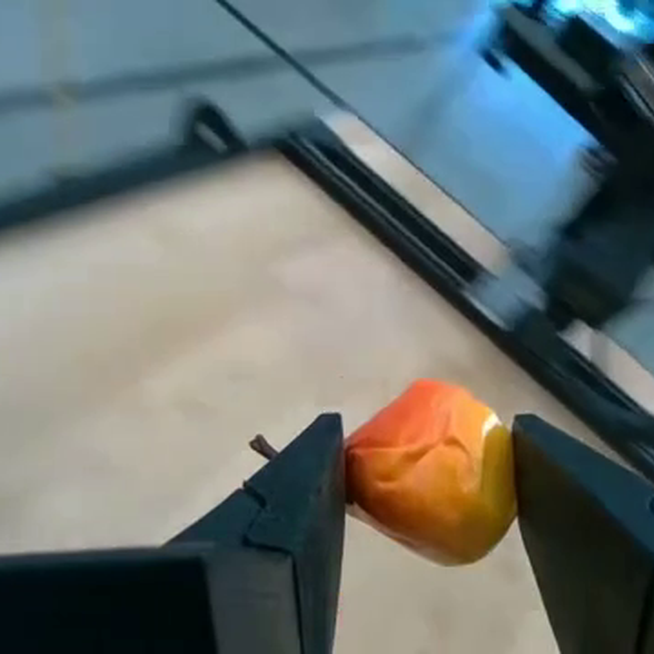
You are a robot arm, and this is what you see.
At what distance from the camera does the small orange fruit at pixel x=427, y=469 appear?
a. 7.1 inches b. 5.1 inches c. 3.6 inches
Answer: c
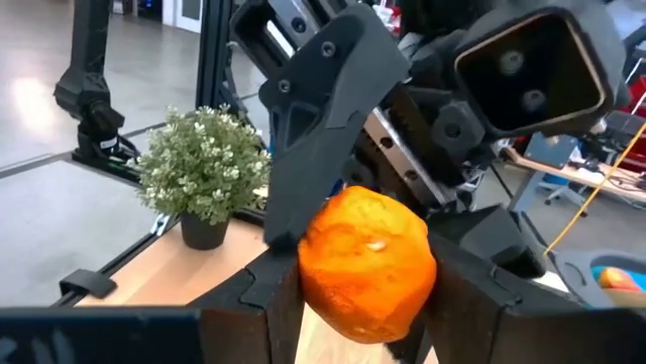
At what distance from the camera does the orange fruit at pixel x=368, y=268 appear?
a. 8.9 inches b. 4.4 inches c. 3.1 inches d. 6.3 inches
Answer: c
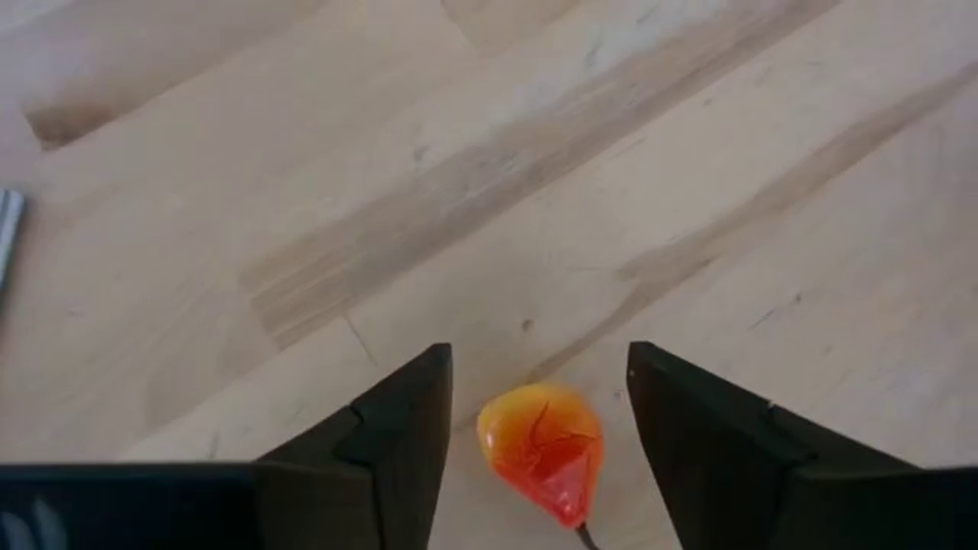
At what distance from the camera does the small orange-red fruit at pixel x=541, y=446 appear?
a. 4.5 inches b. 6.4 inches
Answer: a
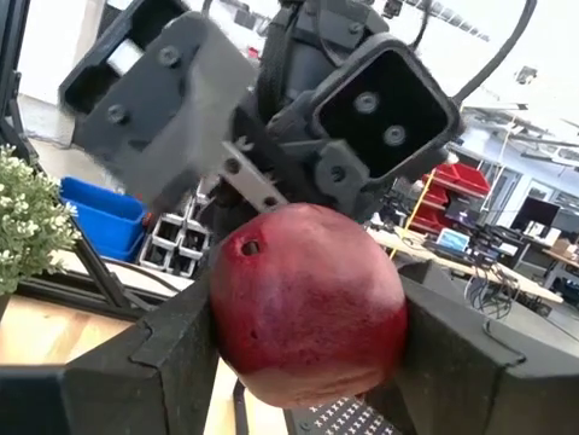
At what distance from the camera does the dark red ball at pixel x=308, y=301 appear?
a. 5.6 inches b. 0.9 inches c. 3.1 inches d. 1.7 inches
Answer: c
